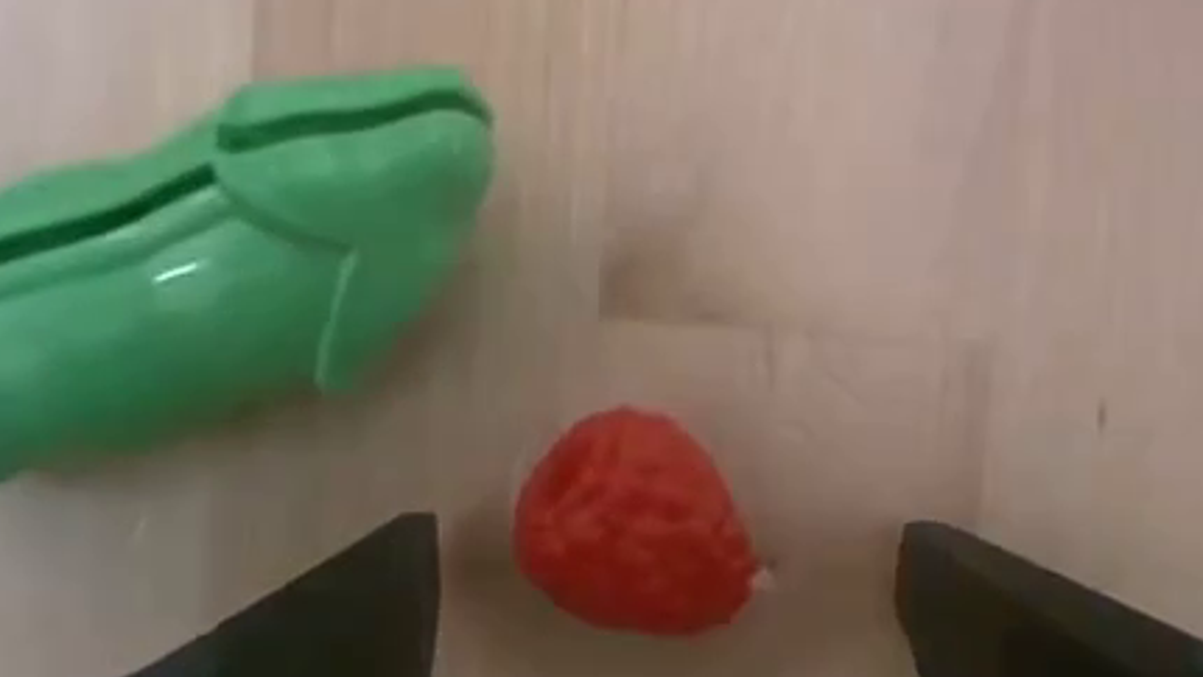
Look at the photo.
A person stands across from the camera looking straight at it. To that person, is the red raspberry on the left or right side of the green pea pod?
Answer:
left
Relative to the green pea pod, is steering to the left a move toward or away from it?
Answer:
toward
